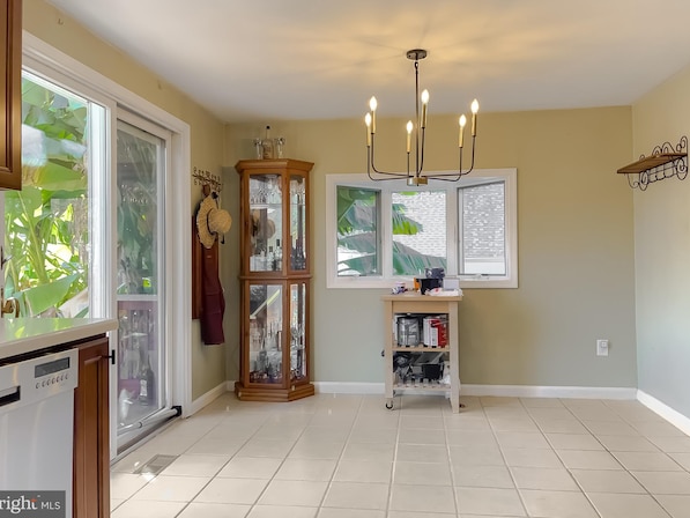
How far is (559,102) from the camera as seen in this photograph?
3.86 meters

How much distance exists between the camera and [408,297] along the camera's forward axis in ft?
12.2

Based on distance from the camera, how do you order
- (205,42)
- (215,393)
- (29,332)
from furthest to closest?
(215,393)
(205,42)
(29,332)

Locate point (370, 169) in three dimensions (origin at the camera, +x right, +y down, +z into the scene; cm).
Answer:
(22, -77, 430)

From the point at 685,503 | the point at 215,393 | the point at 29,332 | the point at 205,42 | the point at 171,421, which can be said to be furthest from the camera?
the point at 215,393

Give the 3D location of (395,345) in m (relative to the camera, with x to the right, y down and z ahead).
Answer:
(0.39, 0.66, 3.85)

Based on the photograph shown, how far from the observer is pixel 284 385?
406 centimetres

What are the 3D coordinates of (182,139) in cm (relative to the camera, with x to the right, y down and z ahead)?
(-117, -86, 364)

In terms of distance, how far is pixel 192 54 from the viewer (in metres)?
2.93

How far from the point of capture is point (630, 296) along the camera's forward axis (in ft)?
13.0

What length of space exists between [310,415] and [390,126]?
243 centimetres

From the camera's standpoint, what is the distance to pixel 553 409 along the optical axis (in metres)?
3.72

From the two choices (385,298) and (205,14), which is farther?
(385,298)

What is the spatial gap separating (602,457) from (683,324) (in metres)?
1.11

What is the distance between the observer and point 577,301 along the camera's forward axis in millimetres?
4027

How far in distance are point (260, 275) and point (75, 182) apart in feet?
5.74

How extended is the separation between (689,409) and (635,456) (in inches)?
26.6

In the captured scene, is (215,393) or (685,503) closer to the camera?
(685,503)

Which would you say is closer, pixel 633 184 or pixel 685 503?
pixel 685 503

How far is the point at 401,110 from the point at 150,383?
9.11ft

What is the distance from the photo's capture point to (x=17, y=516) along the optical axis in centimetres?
136

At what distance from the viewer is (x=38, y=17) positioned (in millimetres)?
2244

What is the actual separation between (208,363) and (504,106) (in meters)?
3.12
